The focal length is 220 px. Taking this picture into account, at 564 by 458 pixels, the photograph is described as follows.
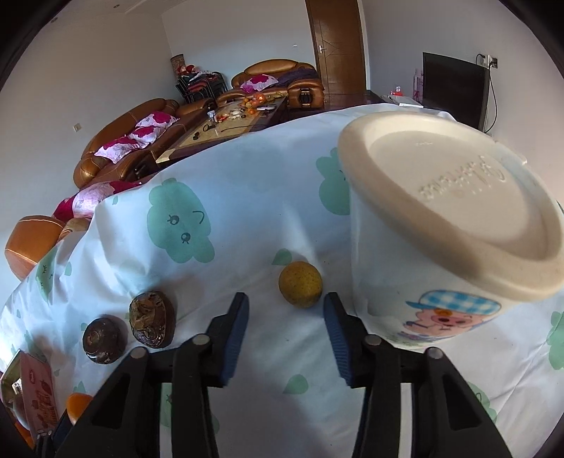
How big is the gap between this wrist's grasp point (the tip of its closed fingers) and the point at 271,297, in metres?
0.01

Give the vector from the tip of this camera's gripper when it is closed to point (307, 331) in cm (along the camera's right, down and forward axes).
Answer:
(1.2, 1.5, -1.1)

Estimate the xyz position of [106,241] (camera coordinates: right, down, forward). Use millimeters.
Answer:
(-136, -1, 125)

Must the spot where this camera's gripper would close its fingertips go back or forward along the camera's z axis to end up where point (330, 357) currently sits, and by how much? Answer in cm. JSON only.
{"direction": "back", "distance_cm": 2.3}

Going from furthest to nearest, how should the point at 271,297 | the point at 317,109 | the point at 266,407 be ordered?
the point at 317,109 → the point at 271,297 → the point at 266,407

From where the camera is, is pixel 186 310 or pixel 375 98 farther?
pixel 375 98

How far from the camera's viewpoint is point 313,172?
14.5 centimetres

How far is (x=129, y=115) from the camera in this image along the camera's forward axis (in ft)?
6.25

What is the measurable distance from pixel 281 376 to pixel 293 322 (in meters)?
0.03

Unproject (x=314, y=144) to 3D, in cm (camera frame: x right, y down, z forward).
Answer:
(2.3, -7.4, 15.2)

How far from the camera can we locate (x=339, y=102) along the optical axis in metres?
2.94

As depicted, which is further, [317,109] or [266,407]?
[317,109]

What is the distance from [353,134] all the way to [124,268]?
0.539 ft

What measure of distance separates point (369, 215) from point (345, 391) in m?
0.10

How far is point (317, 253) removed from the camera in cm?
14.5

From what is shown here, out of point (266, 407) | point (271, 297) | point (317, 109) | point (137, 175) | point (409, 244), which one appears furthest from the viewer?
point (317, 109)

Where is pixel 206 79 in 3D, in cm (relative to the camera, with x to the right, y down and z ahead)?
(-128.9, -270.2, 264.8)

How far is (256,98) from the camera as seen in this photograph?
5.152 feet

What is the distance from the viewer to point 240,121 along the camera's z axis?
1.40m

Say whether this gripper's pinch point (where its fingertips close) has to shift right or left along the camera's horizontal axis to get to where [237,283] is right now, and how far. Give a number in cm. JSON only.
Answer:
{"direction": "left", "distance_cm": 3.3}

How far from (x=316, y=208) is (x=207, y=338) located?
103 millimetres

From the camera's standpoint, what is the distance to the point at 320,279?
12.2cm

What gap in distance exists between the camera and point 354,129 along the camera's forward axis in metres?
0.07

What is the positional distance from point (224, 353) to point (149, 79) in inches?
159.29

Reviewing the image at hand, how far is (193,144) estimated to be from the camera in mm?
1268

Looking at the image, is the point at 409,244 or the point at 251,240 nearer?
the point at 409,244

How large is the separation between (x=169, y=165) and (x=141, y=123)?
1539 millimetres
